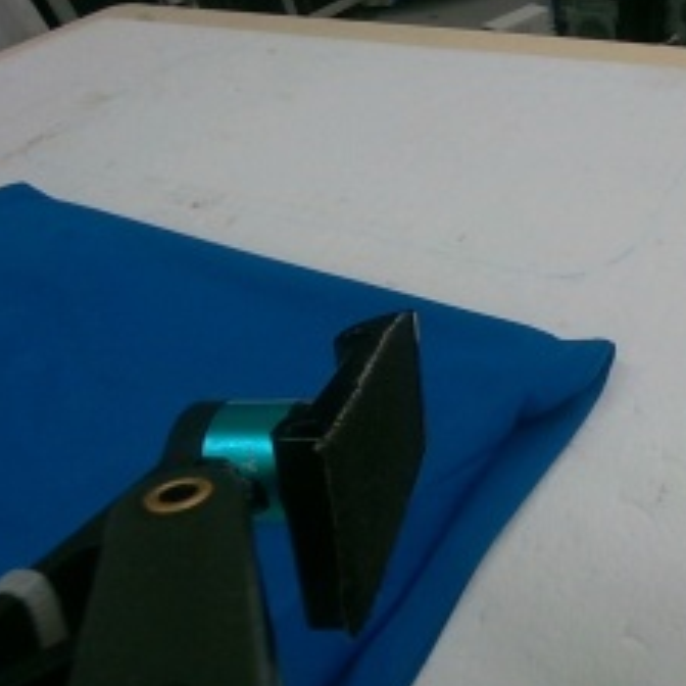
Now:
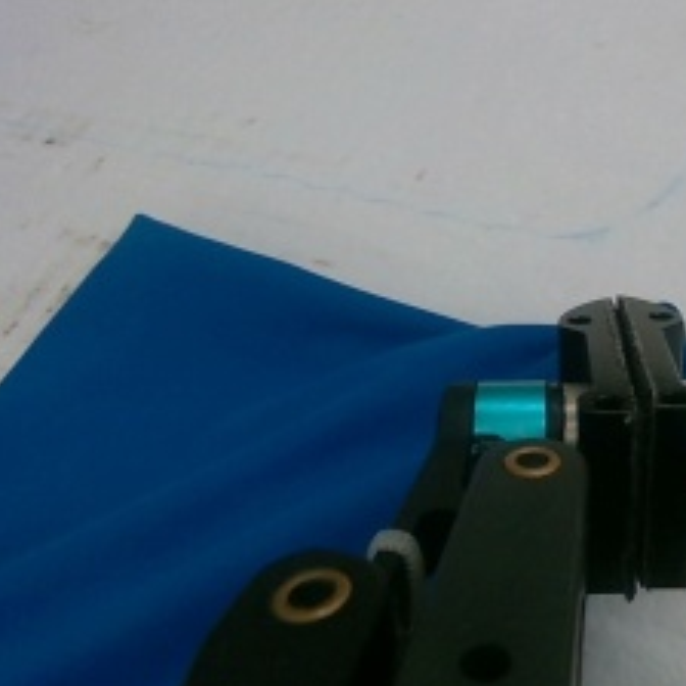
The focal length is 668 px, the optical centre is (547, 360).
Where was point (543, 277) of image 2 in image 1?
[540, 299]
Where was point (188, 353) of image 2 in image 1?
[300, 329]
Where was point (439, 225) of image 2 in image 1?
[473, 267]
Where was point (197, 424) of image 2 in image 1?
[305, 369]
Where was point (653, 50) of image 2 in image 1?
[624, 175]
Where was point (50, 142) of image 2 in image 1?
[195, 206]
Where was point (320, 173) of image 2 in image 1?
[392, 233]
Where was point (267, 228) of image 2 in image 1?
[354, 263]
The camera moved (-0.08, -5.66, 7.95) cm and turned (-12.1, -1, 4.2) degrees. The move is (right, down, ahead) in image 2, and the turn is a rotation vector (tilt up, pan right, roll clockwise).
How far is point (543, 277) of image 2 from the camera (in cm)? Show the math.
In image 1: (540, 299)
Lens distortion: small
Corrected for the turn = (540, 299) rotated by (12.1, 1, -4.2) degrees = (542, 152)
Disparity in y = 152 - 277 = -125 px
Pixels from centre = 152 - 360 = -208 px
Depth = (focal length · move down - pixels from centre · move ahead) / disparity = (668 · (-5.66) - (-208) · 7.95) / (-125) = (-3780.88 - (-1653.6)) / (-125) = -2127.28 / (-125) = 17.0 cm
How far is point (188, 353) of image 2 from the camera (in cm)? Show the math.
In image 1: (300, 329)
Lens distortion: small
Corrected for the turn = (300, 329) rotated by (12.1, 1, -4.2) degrees = (299, 203)
Disparity in y = 203 - 353 = -150 px
Pixels from centre = 203 - 360 = -157 px
Depth = (focal length · move down - pixels from centre · move ahead) / disparity = (668 · (-5.66) - (-157) · 7.95) / (-150) = (-3780.88 - (-1248.15)) / (-150) = -2532.73 / (-150) = 16.9 cm
